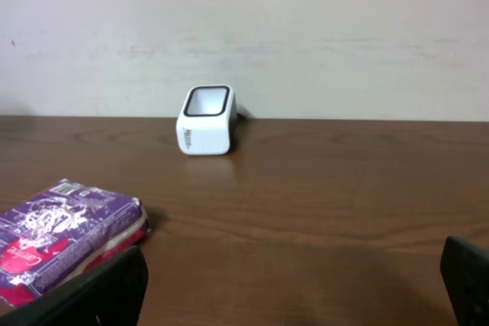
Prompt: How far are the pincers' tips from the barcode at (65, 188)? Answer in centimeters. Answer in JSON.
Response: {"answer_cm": 34.8}

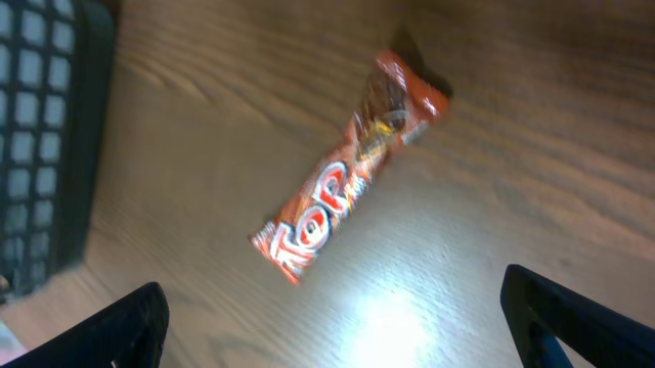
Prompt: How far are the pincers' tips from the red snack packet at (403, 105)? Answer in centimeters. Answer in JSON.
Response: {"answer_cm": 13.7}

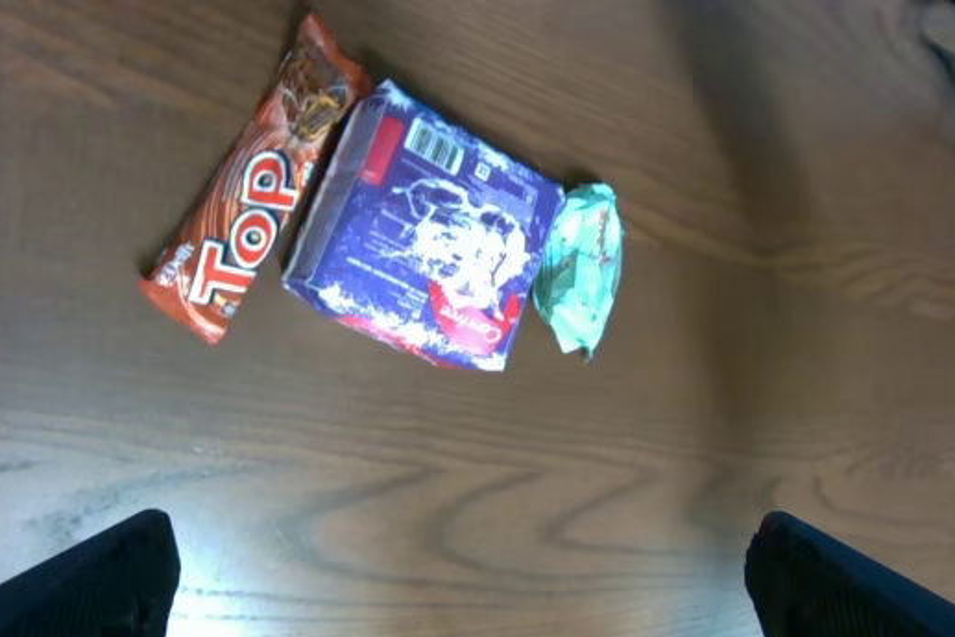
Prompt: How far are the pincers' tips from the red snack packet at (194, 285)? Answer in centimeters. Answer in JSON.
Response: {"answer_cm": 25.3}

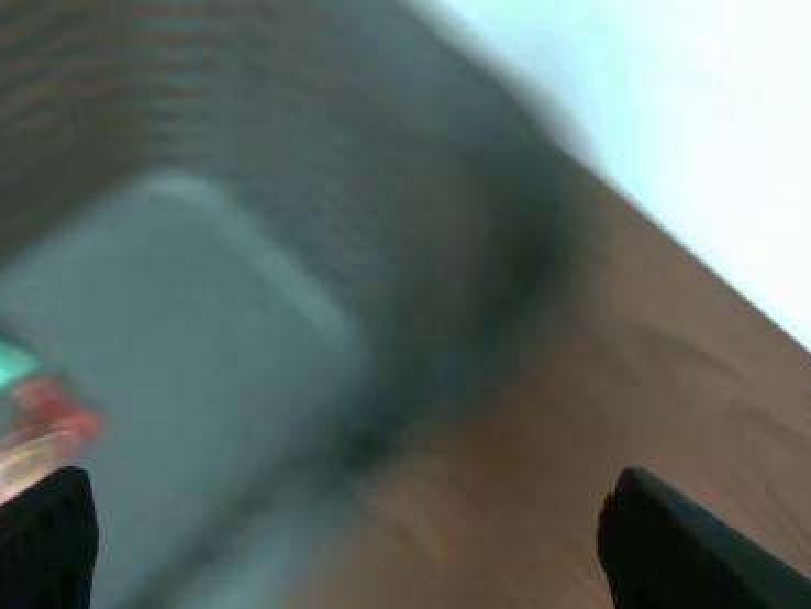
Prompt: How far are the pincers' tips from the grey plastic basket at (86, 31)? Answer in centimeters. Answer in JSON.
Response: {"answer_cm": 37.6}

